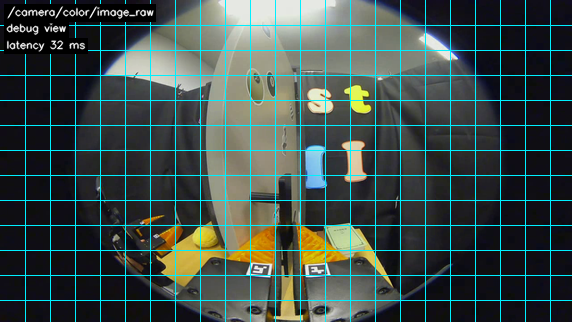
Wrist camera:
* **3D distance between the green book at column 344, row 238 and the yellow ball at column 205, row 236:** 74.0cm.
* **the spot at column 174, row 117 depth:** 90.0cm.
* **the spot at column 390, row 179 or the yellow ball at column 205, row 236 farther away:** The spot at column 390, row 179.
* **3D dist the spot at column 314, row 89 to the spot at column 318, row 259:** 108.2cm.
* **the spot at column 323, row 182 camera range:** 89.6cm.
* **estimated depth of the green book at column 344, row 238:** 59.6cm.
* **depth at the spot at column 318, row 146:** 89.5cm.
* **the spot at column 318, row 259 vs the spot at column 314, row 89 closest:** The spot at column 318, row 259.
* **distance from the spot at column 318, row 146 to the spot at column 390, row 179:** 56.9cm.
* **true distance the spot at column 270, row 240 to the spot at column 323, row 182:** 83.3cm.
